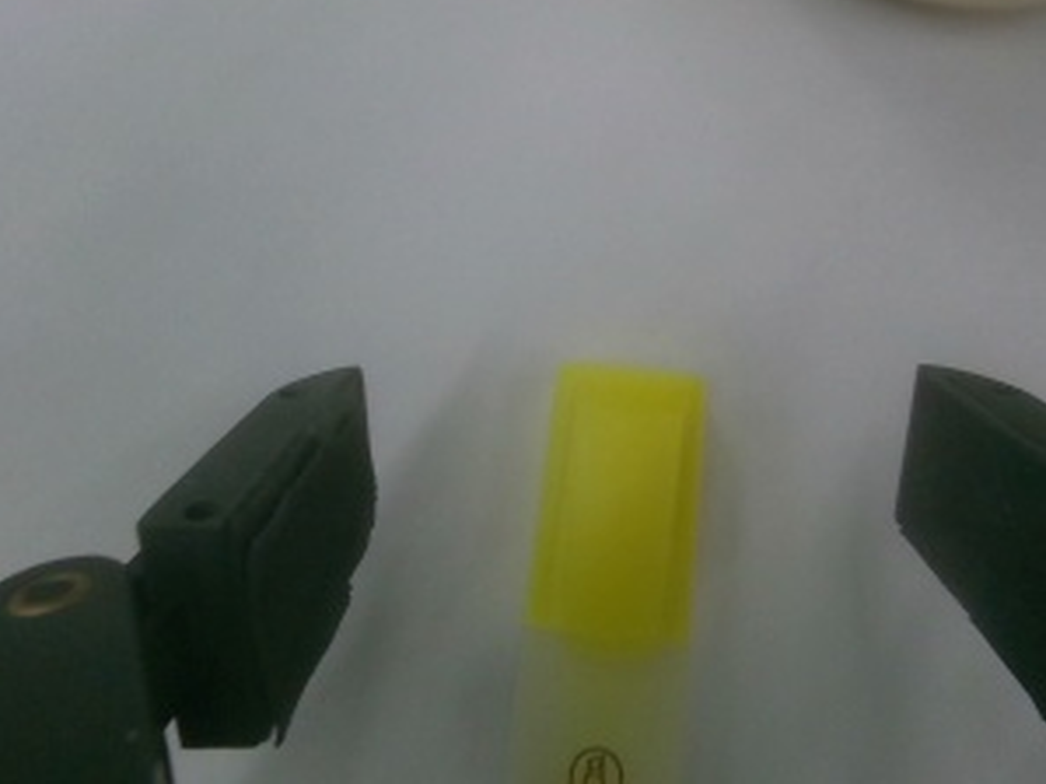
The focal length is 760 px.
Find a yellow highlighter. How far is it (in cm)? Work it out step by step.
Position in the image: (603, 687)
Endpoints: (532, 572), (689, 582)
Size in pixels = √((689 − 532)² + (582 − 572)²) = 157 px
Physical size ≈ 2.3 cm
Depth = focal length × physical size ÷ size in pixels = 760 × 2.3 ÷ 157 = 11.1 cm
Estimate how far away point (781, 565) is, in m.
0.12
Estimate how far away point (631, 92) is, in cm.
14.2
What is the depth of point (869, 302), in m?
0.13
